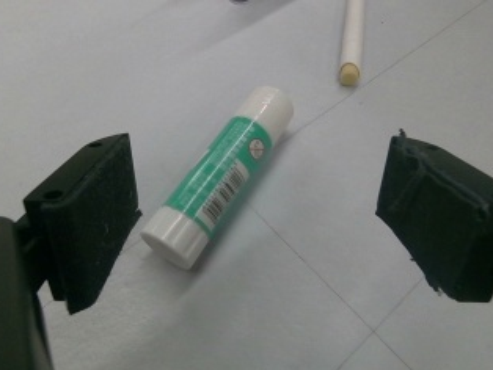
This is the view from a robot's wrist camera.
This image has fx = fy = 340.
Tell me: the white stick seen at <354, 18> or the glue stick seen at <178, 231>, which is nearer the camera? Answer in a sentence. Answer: Of the white stick seen at <354, 18> and the glue stick seen at <178, 231>, the one in front from the camera's view is the glue stick.
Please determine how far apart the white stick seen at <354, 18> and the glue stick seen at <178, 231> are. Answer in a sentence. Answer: From the white stick seen at <354, 18> to the glue stick seen at <178, 231> it is 19.3 cm.
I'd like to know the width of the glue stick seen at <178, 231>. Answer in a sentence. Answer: Edge to edge, the glue stick seen at <178, 231> spans 2.2 cm.
